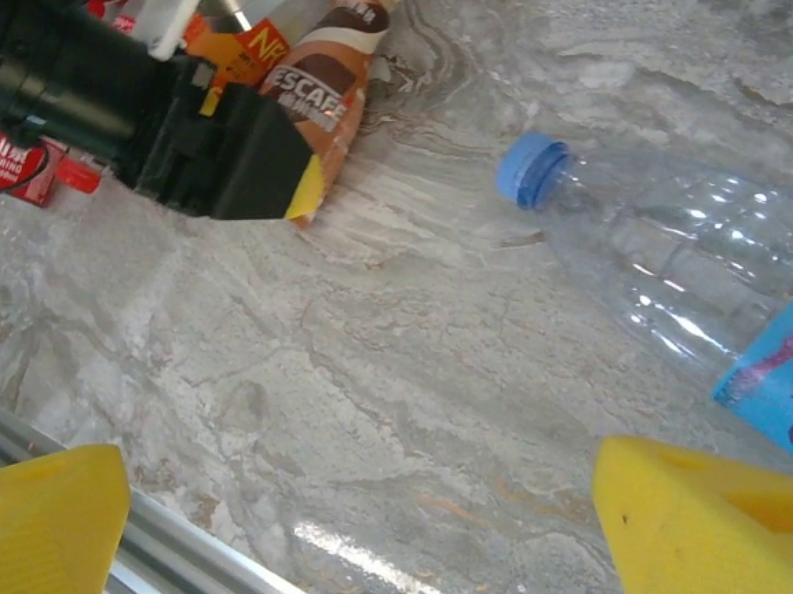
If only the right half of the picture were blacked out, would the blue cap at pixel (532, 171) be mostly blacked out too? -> yes
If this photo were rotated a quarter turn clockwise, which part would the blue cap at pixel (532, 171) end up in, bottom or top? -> bottom
